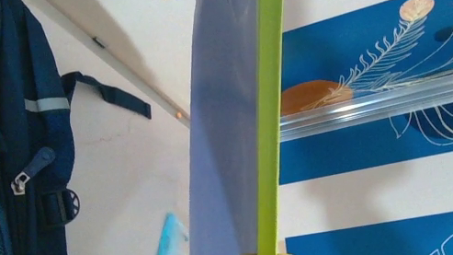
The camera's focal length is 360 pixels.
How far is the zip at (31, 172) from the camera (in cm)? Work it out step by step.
Real size ≈ 4.5 cm
Endpoints: (14, 192), (51, 149)
Size in the image = √((51 - 14)² + (192 - 149)²) = 57 px
Distance from the camera = focal length · real size / size in the image = 360 · 4.5 / 57 = 28.4 cm
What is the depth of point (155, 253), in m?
0.517
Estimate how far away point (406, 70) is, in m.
0.674
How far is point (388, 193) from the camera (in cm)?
69.4
